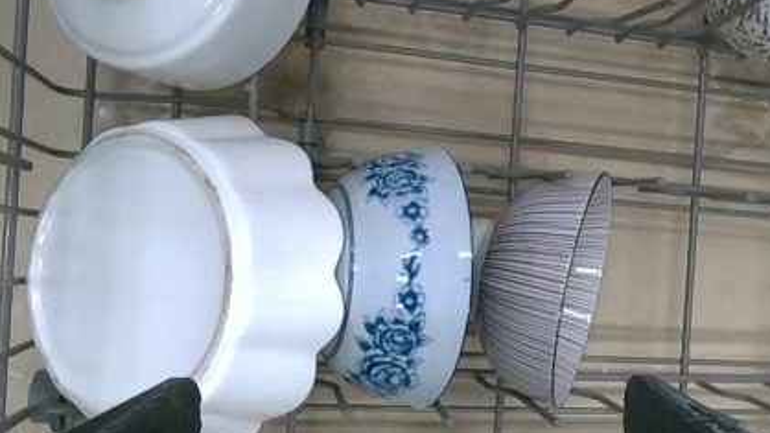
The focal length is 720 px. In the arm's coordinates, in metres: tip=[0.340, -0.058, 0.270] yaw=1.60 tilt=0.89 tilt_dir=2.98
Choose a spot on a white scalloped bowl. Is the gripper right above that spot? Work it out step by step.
White scalloped bowl: pixel (188, 236)
Where the gripper would land: (347, 346)
Offset right in the picture ≈ -0.059 m
Offset up in the picture ≈ 0.041 m
Picture right, in the arm's axes = (cos(yaw), sin(yaw)) = (cos(1.60), sin(1.60)) = (-0.029, 1.000)
Picture up, in the arm's axes = (-sin(yaw), cos(yaw)) = (-1.000, -0.029)
Move = offset right × picture right + offset up × picture up = -0.059 × (-0.029, 1.000) + 0.041 × (-1.000, -0.029) = (-0.039, -0.060) m
Goal = tip + move = (0.340, -0.058) + (-0.039, -0.060) = (0.301, -0.118) m
Length of the move = √((-0.039)² + (-0.060)²) = 0.072 m
Lined up (within 0.02 m)? 0.072 ≥ 0.02, so no
